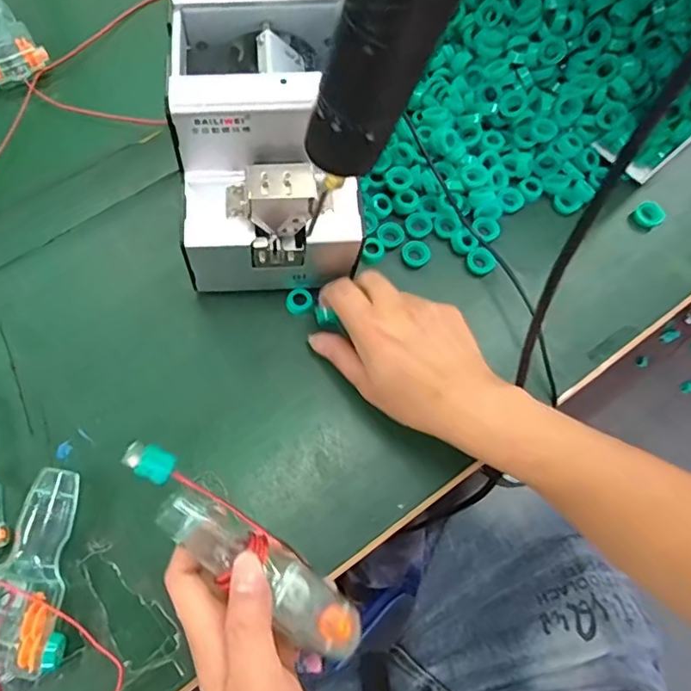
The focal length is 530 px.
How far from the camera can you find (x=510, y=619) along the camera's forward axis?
50.8 centimetres

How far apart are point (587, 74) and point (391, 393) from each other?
0.350 meters

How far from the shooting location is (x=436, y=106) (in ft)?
1.614

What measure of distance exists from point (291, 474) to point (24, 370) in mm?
221

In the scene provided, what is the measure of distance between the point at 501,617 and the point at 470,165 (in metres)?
0.404

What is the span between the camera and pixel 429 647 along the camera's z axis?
19.80 inches

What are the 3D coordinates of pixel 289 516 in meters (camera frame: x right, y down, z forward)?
(-0.041, 0.118, 0.365)

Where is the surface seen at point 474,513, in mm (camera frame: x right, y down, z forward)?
(131, 178, 591)

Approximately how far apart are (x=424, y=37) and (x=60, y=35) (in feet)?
2.466

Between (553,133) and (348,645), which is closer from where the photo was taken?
(348,645)

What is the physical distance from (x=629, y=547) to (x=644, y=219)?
0.280 meters

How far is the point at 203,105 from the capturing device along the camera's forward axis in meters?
0.315

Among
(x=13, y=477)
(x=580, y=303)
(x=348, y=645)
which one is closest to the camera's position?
(x=348, y=645)

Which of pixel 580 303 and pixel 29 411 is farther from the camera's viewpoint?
pixel 580 303

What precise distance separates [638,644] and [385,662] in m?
0.214

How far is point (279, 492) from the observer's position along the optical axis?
37.3 centimetres

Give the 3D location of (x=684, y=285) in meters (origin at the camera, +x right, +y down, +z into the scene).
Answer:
(0.270, -0.049, 0.484)

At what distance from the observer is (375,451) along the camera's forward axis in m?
0.394

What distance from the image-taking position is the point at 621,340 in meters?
0.452

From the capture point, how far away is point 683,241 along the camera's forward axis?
0.501m

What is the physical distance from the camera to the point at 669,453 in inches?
51.78

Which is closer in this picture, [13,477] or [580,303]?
[13,477]

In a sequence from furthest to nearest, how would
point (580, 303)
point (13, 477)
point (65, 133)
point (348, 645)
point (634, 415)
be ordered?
point (634, 415) → point (65, 133) → point (580, 303) → point (13, 477) → point (348, 645)
